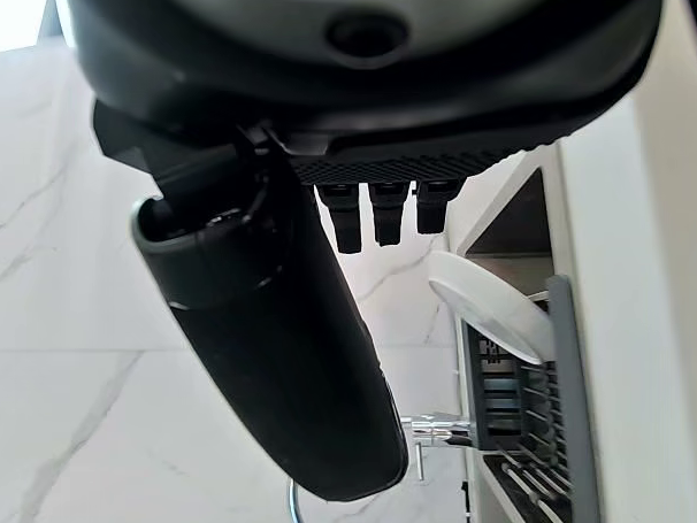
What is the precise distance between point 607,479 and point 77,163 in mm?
1018

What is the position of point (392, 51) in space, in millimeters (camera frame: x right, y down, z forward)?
(6, -28, 48)

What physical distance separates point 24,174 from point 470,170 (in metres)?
1.054

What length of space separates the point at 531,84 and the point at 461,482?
2.362ft

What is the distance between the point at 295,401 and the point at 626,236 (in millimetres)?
182

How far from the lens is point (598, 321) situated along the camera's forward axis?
193 millimetres

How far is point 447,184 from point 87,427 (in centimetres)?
82.9

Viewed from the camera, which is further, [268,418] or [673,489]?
[673,489]

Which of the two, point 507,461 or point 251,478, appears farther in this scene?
point 251,478

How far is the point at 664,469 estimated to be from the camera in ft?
0.489

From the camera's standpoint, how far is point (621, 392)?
0.176 m

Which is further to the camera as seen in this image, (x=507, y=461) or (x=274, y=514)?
(x=274, y=514)

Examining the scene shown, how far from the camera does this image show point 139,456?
640 millimetres

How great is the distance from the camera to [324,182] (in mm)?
90

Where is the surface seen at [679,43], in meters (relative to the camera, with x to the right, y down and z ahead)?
(0.174, -0.115, 0.182)

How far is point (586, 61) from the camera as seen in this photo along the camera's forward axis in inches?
1.94

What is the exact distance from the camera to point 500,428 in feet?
1.606

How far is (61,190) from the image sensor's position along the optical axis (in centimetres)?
77.4

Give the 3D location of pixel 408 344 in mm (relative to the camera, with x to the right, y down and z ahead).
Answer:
(118, 161, 673)

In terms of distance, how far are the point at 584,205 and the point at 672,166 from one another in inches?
1.64

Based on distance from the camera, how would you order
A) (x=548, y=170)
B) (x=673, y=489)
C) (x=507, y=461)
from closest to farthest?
(x=673, y=489), (x=548, y=170), (x=507, y=461)

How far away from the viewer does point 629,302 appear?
16.7 cm

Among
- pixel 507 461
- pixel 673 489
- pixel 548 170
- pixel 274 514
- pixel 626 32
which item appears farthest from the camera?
pixel 274 514
